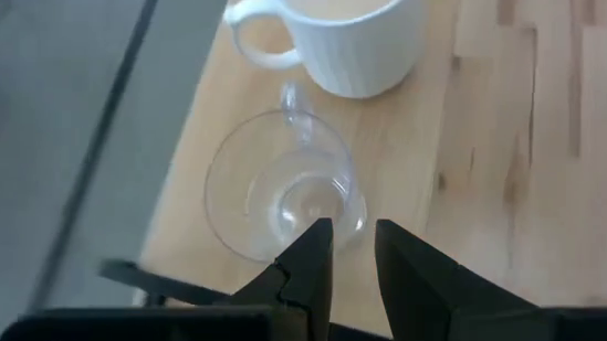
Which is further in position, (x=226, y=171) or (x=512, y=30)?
(x=512, y=30)

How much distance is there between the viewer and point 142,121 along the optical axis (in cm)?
156.0

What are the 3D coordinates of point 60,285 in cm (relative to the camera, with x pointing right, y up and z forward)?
(-94.9, -45.0, 143.4)

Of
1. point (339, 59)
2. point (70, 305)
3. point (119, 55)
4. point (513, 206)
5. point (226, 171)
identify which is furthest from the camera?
point (119, 55)

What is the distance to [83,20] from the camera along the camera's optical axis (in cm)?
184.6

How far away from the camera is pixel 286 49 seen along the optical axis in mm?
289

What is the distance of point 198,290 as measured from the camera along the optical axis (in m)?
0.24

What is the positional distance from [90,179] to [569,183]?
1.68 m

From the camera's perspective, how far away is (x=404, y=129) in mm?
243

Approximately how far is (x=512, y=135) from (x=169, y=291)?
351mm

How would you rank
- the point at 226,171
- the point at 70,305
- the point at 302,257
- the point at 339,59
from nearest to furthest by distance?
the point at 302,257, the point at 339,59, the point at 226,171, the point at 70,305

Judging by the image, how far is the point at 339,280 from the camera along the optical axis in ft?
0.74

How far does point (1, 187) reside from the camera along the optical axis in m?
1.66

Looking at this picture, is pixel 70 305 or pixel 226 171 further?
pixel 70 305

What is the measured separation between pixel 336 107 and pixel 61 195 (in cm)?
167.7

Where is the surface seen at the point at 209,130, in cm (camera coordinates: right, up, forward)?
(-7.3, 3.1, 28.6)

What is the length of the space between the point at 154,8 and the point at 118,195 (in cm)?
91.9

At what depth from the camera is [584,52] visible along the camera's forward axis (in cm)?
36.7

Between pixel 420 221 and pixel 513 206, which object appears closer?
pixel 420 221

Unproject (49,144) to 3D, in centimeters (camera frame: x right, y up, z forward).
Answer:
(-114.8, 12.0, 166.4)

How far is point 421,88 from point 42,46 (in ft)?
7.28

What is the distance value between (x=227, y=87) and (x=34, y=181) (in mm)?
1740

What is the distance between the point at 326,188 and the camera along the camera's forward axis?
0.799 feet
